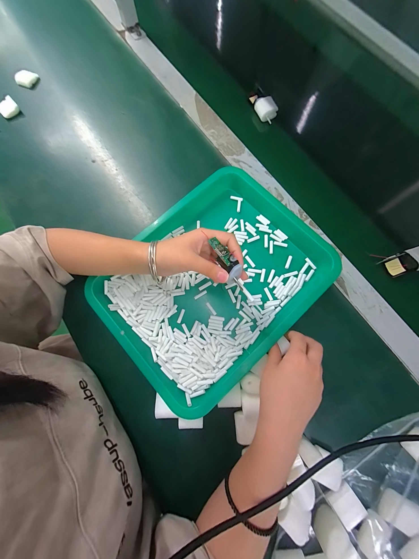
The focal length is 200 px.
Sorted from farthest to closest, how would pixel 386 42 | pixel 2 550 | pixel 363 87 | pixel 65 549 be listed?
1. pixel 363 87
2. pixel 386 42
3. pixel 65 549
4. pixel 2 550

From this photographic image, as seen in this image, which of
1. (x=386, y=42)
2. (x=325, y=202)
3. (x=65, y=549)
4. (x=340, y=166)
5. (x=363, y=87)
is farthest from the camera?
(x=340, y=166)

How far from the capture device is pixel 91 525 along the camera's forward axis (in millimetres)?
166

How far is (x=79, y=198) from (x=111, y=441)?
387mm

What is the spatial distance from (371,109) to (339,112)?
11.3 centimetres

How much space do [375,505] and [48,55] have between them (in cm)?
103.8

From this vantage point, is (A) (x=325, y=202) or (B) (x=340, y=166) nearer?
(A) (x=325, y=202)

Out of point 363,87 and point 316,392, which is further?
point 363,87

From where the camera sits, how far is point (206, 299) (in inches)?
12.45

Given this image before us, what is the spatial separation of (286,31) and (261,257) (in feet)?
2.470

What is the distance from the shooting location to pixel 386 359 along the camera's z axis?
0.987 feet

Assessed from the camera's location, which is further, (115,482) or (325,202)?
(325,202)

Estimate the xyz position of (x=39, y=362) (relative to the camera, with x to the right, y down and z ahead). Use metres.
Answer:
(-0.196, 0.096, 0.227)

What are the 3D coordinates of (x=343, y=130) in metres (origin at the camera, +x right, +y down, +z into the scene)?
(0.563, -0.625, 0.822)

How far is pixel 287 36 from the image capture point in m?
0.591

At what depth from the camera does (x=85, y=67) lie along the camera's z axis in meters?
0.465

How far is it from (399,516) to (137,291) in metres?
0.454

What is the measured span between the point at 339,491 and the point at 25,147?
0.766m

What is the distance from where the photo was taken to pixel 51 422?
0.194 meters

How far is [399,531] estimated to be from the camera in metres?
0.250

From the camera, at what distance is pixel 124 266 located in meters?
0.267

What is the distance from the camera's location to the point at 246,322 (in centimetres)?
30.4

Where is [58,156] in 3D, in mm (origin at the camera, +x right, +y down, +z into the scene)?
(-297, -241, 386)
